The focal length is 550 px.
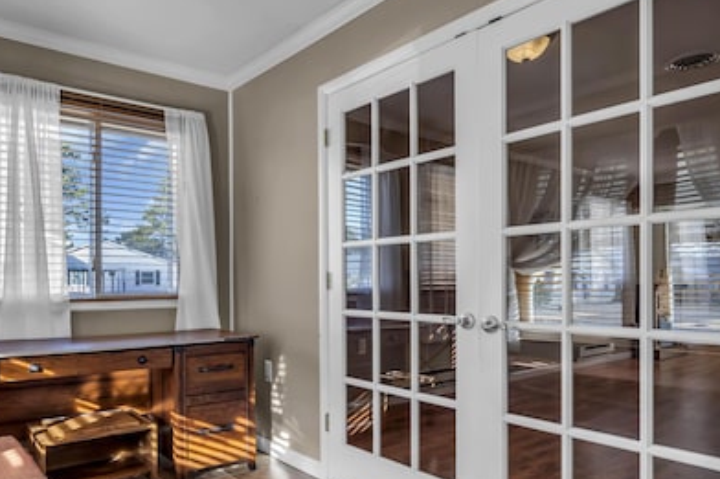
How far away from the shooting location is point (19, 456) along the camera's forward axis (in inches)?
66.3

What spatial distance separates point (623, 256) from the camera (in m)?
1.89

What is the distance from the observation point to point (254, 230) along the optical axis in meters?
3.55

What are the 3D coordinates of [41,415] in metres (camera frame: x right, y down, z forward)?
(-1.79, 0.99, 2.80)

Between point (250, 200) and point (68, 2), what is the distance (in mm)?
1492

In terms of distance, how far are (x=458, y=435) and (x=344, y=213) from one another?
4.09ft

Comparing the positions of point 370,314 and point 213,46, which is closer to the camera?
point 370,314

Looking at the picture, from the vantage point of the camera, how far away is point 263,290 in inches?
136

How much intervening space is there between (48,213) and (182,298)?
37.3 inches

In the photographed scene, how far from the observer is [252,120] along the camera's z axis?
3.61m

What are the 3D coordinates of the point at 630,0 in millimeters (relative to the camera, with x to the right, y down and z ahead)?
(849, -754, 1920)

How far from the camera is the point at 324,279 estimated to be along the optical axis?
2970 millimetres

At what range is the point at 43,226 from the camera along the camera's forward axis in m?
2.86

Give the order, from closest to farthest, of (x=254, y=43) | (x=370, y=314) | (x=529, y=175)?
(x=529, y=175), (x=370, y=314), (x=254, y=43)

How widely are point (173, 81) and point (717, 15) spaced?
2935mm

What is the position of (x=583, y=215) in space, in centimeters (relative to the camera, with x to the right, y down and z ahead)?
(75, -7, 199)

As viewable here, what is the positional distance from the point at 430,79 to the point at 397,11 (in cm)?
43

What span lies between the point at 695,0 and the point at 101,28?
2.75 m

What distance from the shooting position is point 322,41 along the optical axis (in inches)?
122

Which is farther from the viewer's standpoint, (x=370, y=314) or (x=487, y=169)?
(x=370, y=314)

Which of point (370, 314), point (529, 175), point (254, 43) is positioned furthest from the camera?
point (254, 43)

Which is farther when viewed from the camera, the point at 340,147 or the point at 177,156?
the point at 177,156

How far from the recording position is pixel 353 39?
291cm
